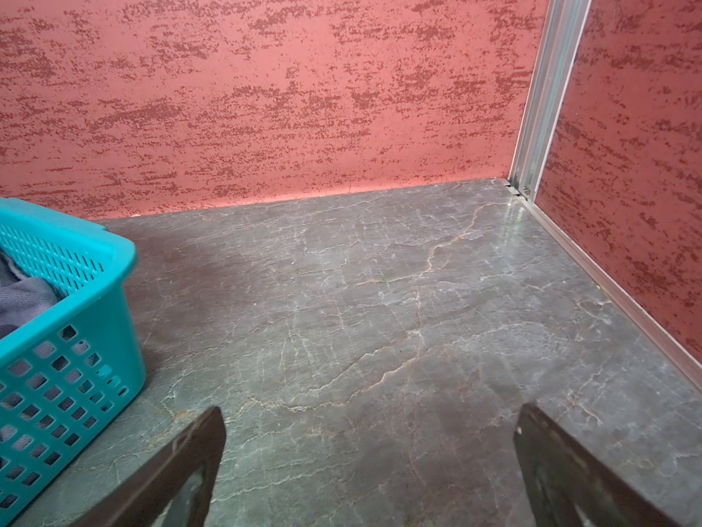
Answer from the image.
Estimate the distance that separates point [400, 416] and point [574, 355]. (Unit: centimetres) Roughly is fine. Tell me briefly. Straight-line distance, point [400, 416] to point [574, 355]: 14 cm.
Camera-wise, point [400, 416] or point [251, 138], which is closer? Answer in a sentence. Comparing how far point [400, 416] and point [251, 138] are from the camera, the nearer is point [400, 416].
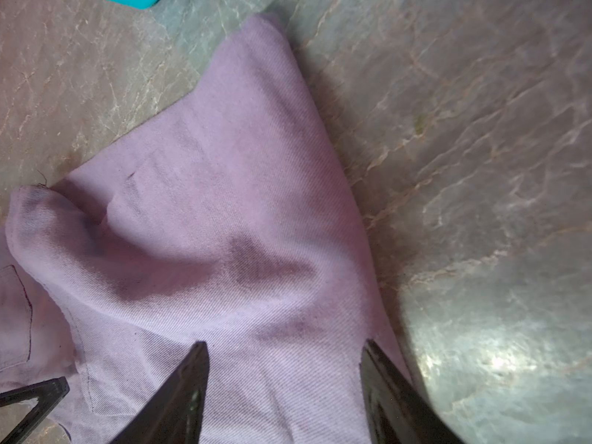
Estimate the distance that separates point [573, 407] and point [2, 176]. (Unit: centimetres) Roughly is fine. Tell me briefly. Straight-line distance, point [573, 407] to point [2, 176]: 60 cm.
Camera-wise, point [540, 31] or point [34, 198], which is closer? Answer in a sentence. Comparing how far point [540, 31] and point [34, 198] are from the camera, the nearer is point [540, 31].
